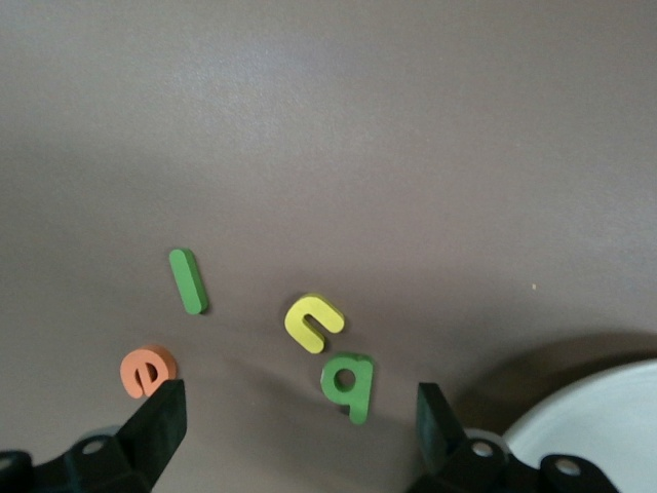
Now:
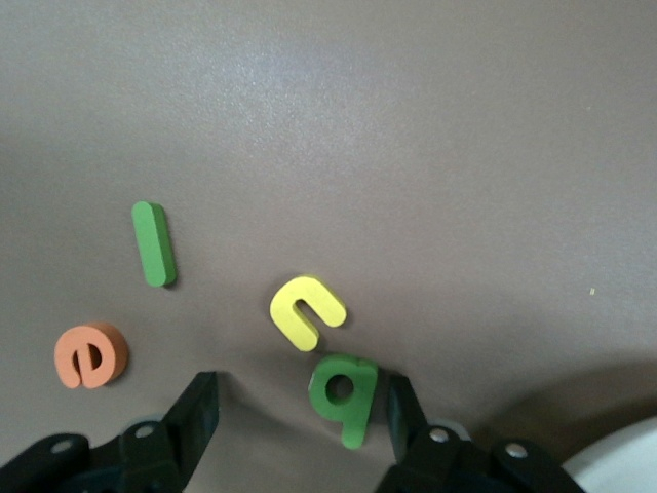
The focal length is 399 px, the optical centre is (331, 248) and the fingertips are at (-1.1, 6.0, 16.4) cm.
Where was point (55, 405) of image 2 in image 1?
[124, 412]
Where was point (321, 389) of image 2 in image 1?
[330, 381]
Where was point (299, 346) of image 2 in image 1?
[310, 350]
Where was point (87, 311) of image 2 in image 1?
[142, 337]
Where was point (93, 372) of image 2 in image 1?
[152, 384]
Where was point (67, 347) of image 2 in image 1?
[129, 367]
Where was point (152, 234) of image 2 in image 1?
[186, 274]
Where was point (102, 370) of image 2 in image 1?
[158, 382]
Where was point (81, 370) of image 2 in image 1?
[143, 383]
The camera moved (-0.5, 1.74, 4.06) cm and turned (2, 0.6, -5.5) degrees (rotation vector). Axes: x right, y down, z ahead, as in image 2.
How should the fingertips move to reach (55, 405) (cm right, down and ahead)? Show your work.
Same point in image 1: (124, 412)
Lens distortion: small
Corrected for the turn = (124, 412) rotated by (-2, -0.6, 5.5) degrees = (100, 408)
Disparity in x = 100 - 55 = 45 px
Pixels from centre = 100 - 331 = -231 px
Depth = (focal length · move right - pixels from centre · move ahead) / disparity = (399 · (-0.5) - (-231) · 4.06) / 45 = (-199.5 - (-937.86)) / 45 = 738.36 / 45 = 16.4 cm
Right of the camera ≈ -11.5 cm
Down from the camera ≈ 6.5 cm
From the fingertips = (right, down, depth) - fingertips = (-11.5, 6.5, 16.4) - (-1.1, 6.0, 16.4) = (-10.4, 0.5, 0.0) cm
Between the fingers? no
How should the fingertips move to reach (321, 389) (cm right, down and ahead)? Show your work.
Same point in image 1: (330, 381)
Lens distortion: small
Corrected for the turn = (330, 381) rotated by (-2, -0.6, 5.5) degrees = (312, 396)
Disparity in x = 312 - 321 = -9 px, too small to triangulate
Depth ≈ 14.9 cm
Right of the camera = (x - centre x) · depth / focal length = (321 - 331) · 14.9 / 399 = -0.4 cm
Down from the camera = (y - centre y) · depth / focal length = (389 - 248) · 14.9 / 399 = 5.3 cm
From the fingertips = (right, down, depth) - fingertips = (-0.4, 5.3, 14.9) - (-1.1, 6.0, 16.4) = (0.7, -0.7, -1.5) cm
Between the fingers? yes
